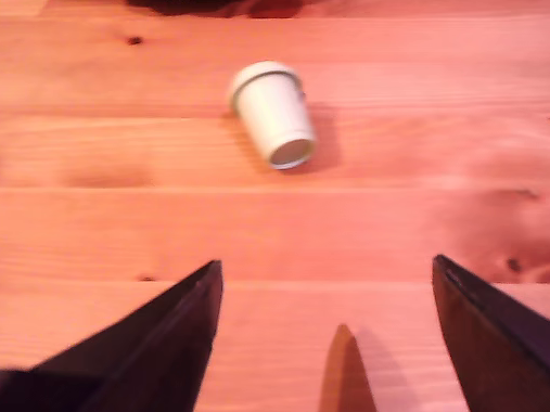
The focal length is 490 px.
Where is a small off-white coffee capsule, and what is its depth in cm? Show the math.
Pixel: (272, 114)
Edge pixels: (256, 63), (288, 168)
Span in pixels = sqrt((288 - 256)^2 + (168 - 63)^2) = 110 px
Actual span: about 5.0 cm
Distance from the camera = focal length * actual span / span in pixels = 490 * 5.0 / 110 = 22.3 cm
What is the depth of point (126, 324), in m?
0.097
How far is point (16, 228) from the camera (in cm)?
21.2
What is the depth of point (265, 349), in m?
0.174
